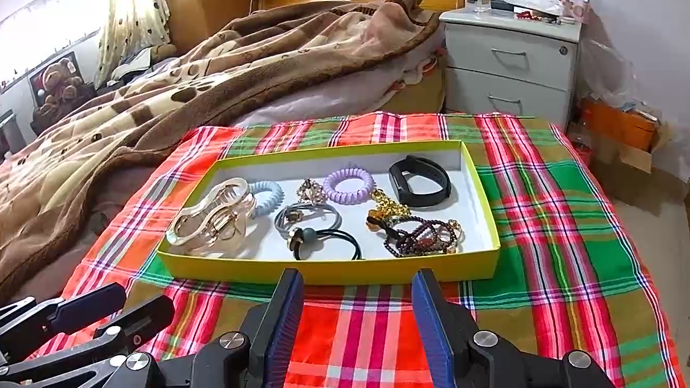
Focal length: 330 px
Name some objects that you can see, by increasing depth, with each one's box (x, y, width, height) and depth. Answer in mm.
yellow cardboard tray: [157, 140, 343, 146]; 211 mm
dark beaded bracelet: [367, 215, 95, 43]; 261 mm
black fitness band: [288, 227, 73, 34]; 263 mm
gold bracelet: [369, 188, 41, 32]; 292 mm
purple spiral hair tie: [323, 166, 52, 39]; 307 mm
blue spiral hair tie: [250, 181, 34, 38]; 321 mm
black fitness band: [388, 155, 64, 53]; 322 mm
gray nightstand: [440, 10, 141, 119]; 780 mm

